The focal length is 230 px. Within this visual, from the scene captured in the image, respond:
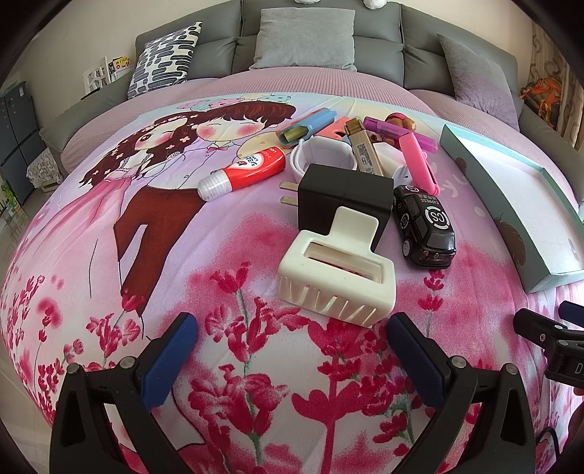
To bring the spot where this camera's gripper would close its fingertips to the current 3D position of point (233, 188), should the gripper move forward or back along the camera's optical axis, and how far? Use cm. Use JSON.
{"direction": "forward", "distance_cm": 3.3}

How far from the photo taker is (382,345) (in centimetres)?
9.5

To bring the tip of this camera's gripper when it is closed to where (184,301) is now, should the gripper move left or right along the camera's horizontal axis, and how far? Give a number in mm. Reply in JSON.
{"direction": "left", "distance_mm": 59}

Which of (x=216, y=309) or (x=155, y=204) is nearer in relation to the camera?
(x=216, y=309)

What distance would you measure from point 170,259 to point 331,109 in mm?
299

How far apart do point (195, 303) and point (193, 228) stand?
0.057 m

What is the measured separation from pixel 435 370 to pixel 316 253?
0.075 m

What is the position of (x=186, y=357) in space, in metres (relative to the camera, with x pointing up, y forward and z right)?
(-0.048, 0.086, -0.048)

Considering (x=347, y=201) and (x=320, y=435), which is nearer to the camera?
(x=320, y=435)

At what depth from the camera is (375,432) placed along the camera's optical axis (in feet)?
0.224

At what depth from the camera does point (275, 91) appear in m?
0.402

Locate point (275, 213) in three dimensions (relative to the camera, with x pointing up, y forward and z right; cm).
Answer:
(2.5, 15.0, -1.1)

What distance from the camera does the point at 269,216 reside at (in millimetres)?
148

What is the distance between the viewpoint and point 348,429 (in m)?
0.071

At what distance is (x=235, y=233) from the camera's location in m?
0.140

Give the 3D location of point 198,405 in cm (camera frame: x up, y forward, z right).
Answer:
(-7.0, 7.7, -4.2)

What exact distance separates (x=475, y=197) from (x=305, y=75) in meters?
0.566

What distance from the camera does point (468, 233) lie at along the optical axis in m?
0.140

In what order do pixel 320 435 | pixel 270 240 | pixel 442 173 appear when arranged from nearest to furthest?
1. pixel 320 435
2. pixel 270 240
3. pixel 442 173

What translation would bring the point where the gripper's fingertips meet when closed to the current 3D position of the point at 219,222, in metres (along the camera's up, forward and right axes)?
(0.054, 0.016, -0.049)

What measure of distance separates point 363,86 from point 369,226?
0.544 m

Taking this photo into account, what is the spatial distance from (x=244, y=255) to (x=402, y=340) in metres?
0.096

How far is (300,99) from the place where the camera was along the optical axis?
0.314 m

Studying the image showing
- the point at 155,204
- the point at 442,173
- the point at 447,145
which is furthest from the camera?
the point at 447,145

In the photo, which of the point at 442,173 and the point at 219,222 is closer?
the point at 219,222

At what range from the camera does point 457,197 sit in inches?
6.63

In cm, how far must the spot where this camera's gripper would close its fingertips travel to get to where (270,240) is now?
4.3
